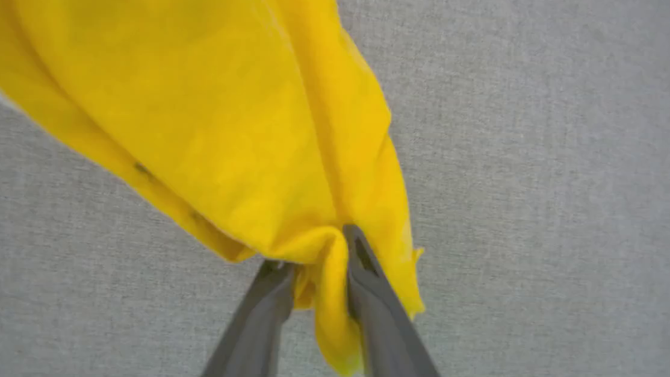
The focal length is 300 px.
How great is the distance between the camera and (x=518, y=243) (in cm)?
14.7

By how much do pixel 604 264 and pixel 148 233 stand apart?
8.77 inches

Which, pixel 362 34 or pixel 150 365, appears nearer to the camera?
pixel 150 365

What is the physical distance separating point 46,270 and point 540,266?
22.1 centimetres

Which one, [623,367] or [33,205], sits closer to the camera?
[33,205]

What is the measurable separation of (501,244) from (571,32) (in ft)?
0.442

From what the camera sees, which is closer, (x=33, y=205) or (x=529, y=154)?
(x=33, y=205)

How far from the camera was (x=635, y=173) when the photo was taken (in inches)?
6.59

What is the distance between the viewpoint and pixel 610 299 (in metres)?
0.157

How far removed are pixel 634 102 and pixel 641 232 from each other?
0.076 metres

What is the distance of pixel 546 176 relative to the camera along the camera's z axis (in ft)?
0.503

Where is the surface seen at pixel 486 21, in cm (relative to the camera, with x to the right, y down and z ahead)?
(8.0, -8.9, 16.1)

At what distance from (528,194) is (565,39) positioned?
9.8cm

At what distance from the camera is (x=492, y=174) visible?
0.147m

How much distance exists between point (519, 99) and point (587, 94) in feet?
0.156

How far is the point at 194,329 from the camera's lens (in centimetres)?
11.9

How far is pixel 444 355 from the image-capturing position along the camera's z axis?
0.139 meters

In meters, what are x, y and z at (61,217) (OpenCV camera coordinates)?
(-0.110, 0.011, 0.110)

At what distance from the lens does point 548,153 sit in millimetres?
155

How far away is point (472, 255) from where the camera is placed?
0.466 ft

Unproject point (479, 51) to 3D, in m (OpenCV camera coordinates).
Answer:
(0.074, -0.070, 0.156)
